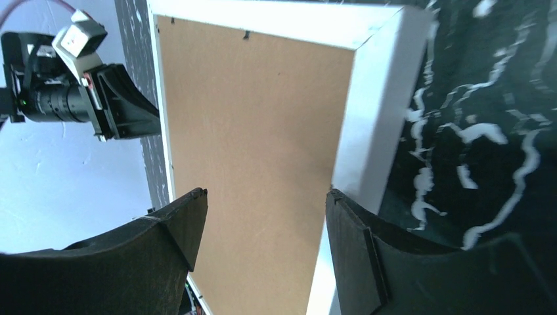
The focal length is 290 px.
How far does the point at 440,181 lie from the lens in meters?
0.134

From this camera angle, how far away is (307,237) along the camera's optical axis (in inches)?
7.50

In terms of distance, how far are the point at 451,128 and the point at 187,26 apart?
0.796 ft

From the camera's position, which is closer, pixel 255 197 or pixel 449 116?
pixel 449 116

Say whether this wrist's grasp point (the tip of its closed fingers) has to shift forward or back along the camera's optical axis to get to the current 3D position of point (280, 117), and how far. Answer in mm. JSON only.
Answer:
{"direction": "forward", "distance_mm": 33}

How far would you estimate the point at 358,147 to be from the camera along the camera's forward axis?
132mm

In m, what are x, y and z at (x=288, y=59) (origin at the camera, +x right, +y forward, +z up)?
(0.005, 0.162, 0.058)

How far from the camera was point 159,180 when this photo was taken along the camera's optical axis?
24.75 inches

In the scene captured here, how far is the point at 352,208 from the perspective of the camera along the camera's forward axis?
110mm

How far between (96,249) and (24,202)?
75.3 cm

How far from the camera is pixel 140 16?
46.2 cm

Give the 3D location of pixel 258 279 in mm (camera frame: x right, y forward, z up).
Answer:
(-20, 270, -114)

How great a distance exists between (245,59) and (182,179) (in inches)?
9.62

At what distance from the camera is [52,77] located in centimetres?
39.2

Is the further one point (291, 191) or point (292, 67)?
point (291, 191)

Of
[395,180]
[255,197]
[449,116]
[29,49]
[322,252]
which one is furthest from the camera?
[29,49]

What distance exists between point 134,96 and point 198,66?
0.167 meters

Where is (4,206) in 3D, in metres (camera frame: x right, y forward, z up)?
(-0.579, 0.595, -0.097)

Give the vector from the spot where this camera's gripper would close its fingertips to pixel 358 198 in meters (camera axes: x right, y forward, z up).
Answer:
(0.048, -0.007, -0.001)

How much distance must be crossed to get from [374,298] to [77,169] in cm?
76.1

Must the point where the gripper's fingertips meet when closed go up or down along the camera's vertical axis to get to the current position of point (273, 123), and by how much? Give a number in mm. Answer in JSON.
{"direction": "up", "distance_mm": 42}

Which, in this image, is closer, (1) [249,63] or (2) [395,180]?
(2) [395,180]

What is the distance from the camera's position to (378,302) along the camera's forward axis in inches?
2.85

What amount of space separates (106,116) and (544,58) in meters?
0.429

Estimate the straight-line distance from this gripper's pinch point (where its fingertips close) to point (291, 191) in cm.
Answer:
4.6

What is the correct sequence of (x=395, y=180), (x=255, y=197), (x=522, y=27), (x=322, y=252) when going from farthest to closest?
1. (x=255, y=197)
2. (x=322, y=252)
3. (x=395, y=180)
4. (x=522, y=27)

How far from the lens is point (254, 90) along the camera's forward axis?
0.199m
